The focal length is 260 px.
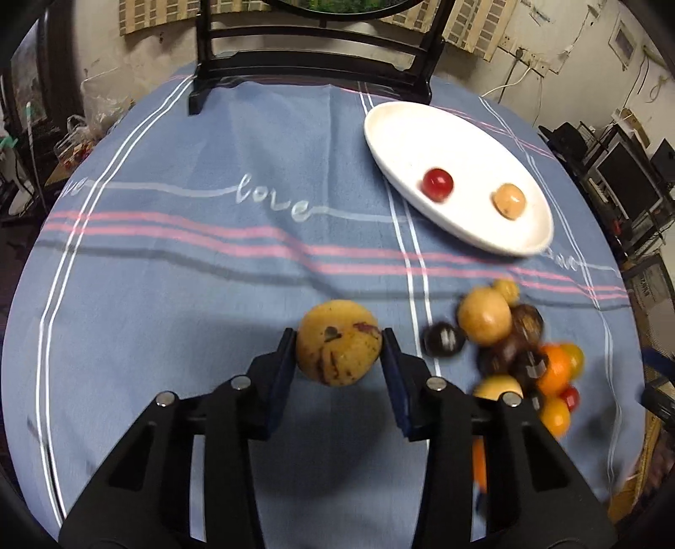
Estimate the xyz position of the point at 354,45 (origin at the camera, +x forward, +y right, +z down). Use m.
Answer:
(0.720, 0.064, -0.851)

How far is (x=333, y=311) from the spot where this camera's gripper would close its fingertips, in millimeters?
20

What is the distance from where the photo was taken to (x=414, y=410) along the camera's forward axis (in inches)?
2.81

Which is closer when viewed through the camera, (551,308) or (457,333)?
(457,333)

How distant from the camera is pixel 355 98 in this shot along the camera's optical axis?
1.111ft

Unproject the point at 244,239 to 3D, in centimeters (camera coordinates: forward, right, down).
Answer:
(17.7, -6.7, -2.1)

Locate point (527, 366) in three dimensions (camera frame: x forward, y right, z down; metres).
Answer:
(0.134, 0.132, 0.068)

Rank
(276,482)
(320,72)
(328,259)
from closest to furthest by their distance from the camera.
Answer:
(276,482) → (328,259) → (320,72)

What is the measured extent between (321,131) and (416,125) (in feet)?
0.439

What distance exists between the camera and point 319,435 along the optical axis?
0.127 metres

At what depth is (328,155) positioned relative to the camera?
0.795ft

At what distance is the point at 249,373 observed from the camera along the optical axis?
87mm

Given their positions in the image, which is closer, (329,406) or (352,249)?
(329,406)

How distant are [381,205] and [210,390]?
0.197 m

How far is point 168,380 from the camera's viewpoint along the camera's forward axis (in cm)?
12.1

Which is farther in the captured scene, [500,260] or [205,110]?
[205,110]

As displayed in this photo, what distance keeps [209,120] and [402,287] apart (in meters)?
0.288

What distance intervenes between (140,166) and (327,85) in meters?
0.297

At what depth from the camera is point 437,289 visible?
19.3cm

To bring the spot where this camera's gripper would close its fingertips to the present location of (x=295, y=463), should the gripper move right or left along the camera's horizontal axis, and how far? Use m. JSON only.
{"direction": "left", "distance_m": 0.023}

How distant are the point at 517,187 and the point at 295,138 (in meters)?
0.259

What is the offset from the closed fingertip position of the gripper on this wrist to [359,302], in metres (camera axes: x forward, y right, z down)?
(0.047, 0.016, -0.011)

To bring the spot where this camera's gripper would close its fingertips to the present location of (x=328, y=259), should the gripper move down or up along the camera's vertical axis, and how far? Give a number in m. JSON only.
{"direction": "up", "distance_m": 0.041}

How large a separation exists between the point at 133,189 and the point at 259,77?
0.903ft

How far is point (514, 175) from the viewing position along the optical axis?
289 mm

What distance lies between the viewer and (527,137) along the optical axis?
0.414 m

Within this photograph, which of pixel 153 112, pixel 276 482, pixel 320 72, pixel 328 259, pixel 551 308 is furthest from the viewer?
pixel 320 72
